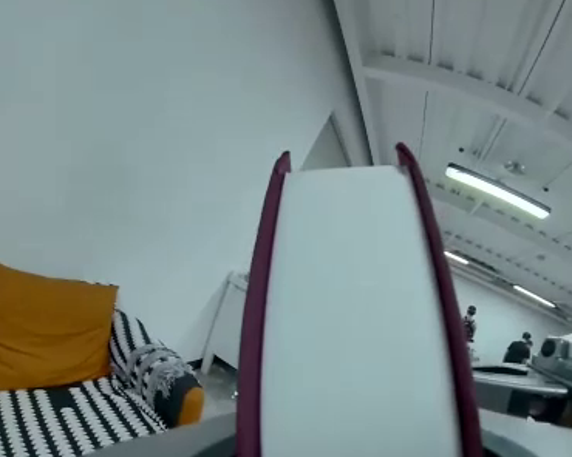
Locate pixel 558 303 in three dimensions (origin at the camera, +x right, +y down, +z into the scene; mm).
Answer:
(5387, 1190, 2488)

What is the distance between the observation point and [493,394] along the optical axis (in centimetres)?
9.2

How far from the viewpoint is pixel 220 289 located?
1.70 metres

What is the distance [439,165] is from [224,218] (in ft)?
8.34

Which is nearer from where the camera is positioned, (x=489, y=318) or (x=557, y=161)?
(x=557, y=161)

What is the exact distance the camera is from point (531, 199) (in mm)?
1497

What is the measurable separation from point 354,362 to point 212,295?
5.690 ft

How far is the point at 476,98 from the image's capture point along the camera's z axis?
4.207ft

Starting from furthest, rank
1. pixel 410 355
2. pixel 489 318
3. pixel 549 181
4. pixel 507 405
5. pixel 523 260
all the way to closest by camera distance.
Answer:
1. pixel 489 318
2. pixel 523 260
3. pixel 549 181
4. pixel 507 405
5. pixel 410 355

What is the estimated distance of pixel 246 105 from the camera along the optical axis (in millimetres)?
1362

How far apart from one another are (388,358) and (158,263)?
4.559 feet

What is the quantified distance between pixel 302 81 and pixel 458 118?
1.42 m

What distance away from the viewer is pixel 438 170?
8.641 feet

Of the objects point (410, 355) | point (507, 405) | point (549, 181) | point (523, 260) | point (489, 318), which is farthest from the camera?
point (489, 318)

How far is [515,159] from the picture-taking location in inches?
62.62

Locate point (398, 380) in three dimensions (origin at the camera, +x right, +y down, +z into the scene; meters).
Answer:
(0.028, 0.040, 0.048)

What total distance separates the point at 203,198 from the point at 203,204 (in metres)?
0.04

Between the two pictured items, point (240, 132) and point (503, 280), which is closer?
point (240, 132)

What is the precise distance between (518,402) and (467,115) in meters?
2.40

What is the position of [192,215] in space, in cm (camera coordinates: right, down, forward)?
(-51.3, -8.2, 134.6)

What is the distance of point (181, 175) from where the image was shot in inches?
47.86

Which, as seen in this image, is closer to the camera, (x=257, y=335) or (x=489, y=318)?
(x=257, y=335)

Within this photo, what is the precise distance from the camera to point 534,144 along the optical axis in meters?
1.31
